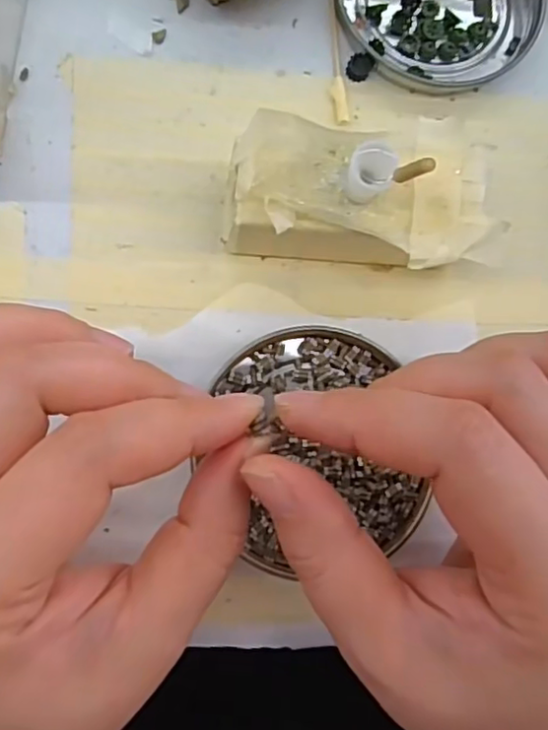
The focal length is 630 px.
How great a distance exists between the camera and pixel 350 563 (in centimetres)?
14.6

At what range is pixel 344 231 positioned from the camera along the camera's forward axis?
19.3 centimetres

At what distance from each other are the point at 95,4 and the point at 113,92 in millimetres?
35

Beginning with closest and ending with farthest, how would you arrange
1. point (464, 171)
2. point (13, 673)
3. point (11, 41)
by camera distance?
point (13, 673) → point (464, 171) → point (11, 41)

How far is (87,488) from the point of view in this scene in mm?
126

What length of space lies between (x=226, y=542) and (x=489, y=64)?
202mm

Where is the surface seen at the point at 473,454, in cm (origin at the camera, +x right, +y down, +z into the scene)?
(4.0, 1.8, 12.9)

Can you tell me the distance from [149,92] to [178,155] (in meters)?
0.026

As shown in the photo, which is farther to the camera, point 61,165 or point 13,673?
point 61,165

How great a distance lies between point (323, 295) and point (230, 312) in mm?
34

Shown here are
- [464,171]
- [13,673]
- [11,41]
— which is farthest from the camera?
[11,41]

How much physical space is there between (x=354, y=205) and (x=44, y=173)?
10.9 centimetres

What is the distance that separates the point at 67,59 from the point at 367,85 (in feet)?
0.361

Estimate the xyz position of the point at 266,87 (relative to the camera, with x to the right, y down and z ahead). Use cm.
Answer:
(-0.3, -10.3, 22.9)

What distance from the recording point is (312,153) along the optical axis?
19.3 cm

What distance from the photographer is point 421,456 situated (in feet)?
0.434

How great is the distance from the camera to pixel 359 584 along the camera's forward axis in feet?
0.479

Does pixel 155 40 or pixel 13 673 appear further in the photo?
pixel 155 40

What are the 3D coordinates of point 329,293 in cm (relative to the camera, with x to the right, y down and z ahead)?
(2.0, -2.5, 22.2)

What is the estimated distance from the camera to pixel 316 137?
7.57 inches

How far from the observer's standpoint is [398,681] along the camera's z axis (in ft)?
0.492

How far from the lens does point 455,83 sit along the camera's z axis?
0.236 m

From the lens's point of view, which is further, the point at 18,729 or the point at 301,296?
the point at 301,296
